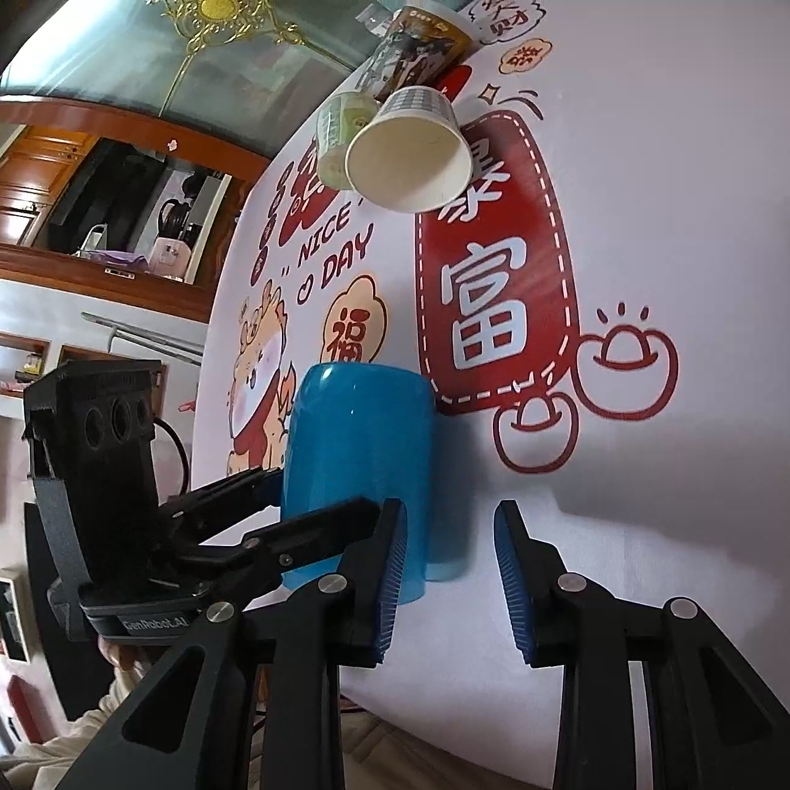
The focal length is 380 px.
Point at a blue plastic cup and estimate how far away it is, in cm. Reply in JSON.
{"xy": [360, 418], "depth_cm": 15.2}
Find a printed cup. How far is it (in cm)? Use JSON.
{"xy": [411, 162], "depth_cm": 18.9}
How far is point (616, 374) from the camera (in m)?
0.13
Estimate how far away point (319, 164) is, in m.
0.25
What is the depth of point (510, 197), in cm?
17.6
